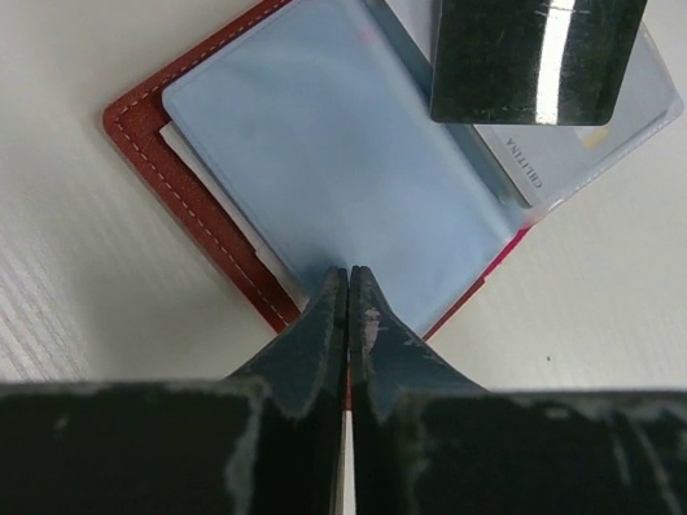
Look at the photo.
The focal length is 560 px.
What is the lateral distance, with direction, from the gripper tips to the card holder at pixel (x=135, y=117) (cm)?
5.1 centimetres to the left
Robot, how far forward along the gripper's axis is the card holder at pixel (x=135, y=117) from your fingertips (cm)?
2.2 centimetres
